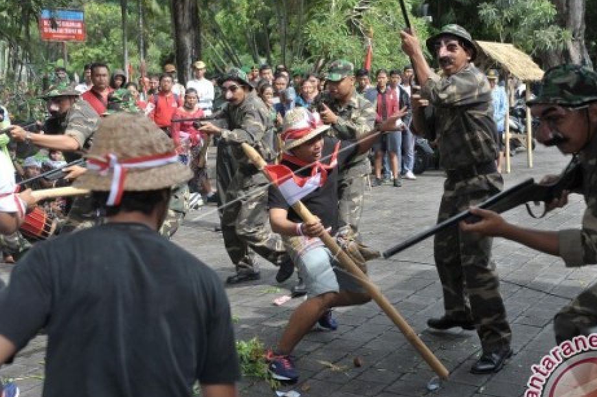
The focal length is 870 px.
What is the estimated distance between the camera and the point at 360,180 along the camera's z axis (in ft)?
24.3

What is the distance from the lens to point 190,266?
2.51 meters

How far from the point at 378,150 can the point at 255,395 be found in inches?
440

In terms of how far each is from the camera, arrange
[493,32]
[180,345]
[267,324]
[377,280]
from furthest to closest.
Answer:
1. [493,32]
2. [377,280]
3. [267,324]
4. [180,345]

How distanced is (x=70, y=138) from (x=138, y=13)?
2325 centimetres

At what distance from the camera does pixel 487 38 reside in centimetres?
3454

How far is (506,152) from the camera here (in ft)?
56.2

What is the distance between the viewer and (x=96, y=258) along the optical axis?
2.40 meters

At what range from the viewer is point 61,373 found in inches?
95.0

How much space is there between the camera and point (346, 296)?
573cm

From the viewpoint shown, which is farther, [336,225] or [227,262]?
[227,262]

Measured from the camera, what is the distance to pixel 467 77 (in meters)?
5.78

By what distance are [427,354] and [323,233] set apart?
1.02 metres

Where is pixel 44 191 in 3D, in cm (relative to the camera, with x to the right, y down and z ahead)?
(-172, -5, 586)

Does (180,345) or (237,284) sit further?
(237,284)

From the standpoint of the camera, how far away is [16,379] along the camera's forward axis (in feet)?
19.2

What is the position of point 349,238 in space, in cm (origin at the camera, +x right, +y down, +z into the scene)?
(37, 29, 631)

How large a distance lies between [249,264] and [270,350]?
2.99 m

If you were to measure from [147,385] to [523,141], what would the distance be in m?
18.6

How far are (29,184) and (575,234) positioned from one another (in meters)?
7.59

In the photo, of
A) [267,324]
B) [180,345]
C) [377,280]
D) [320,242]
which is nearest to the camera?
[180,345]

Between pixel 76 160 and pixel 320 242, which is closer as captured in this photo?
pixel 320 242

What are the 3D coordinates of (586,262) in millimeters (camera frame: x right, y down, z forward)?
(1266, 280, 3829)
